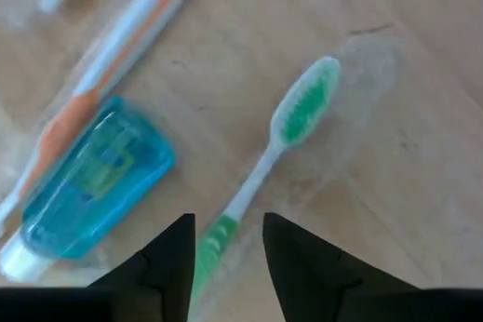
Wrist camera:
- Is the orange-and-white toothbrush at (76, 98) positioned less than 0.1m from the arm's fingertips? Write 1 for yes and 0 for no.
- 1
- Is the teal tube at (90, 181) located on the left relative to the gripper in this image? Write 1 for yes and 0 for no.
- 1
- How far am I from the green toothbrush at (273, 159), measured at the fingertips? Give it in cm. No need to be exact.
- 3cm
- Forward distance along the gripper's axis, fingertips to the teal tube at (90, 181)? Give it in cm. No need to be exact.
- 2cm
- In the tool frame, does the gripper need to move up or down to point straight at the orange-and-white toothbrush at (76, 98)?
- up
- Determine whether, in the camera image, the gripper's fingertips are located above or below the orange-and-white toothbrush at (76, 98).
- below
